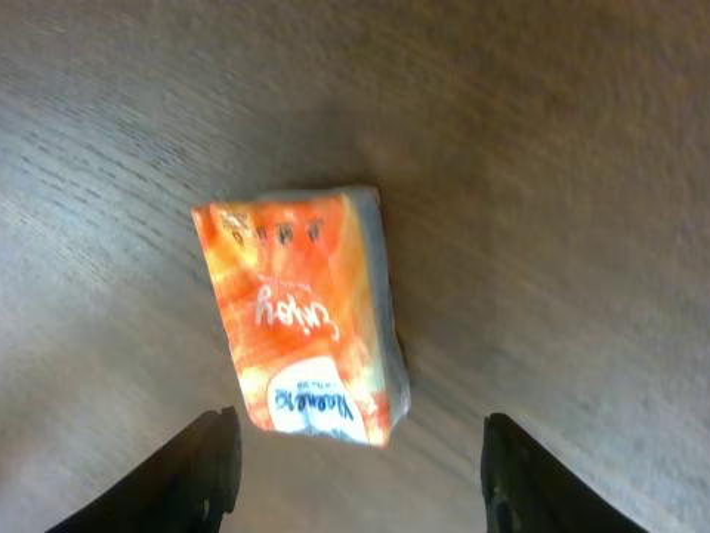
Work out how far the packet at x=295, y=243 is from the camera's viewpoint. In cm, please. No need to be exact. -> 13 centimetres.
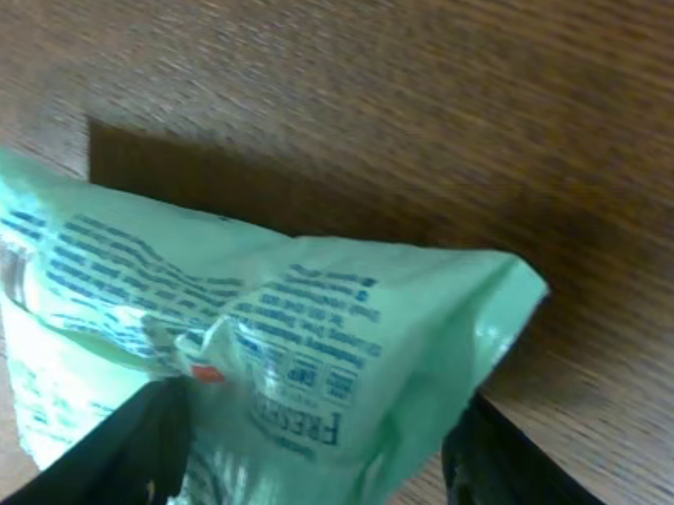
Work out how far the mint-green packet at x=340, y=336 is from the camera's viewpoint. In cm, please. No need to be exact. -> 8 centimetres.
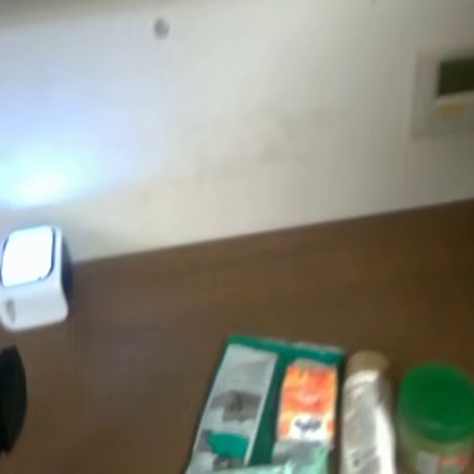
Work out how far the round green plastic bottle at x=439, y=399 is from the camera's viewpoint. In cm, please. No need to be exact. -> 40 centimetres.
